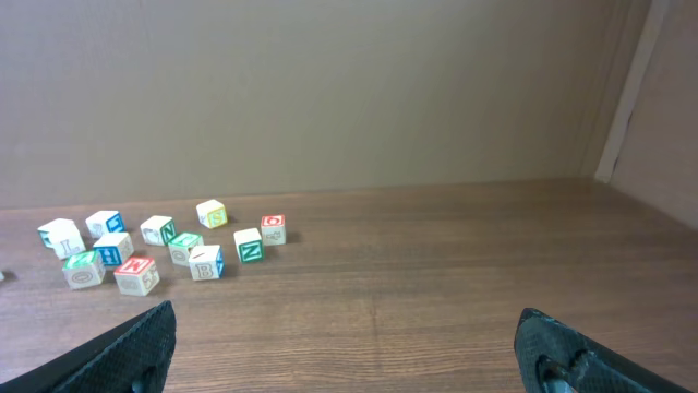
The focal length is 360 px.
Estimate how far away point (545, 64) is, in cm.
57.7
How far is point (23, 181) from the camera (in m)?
0.58
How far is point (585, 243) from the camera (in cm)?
46.6
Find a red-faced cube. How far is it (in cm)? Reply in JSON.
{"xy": [273, 222], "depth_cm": 47.7}
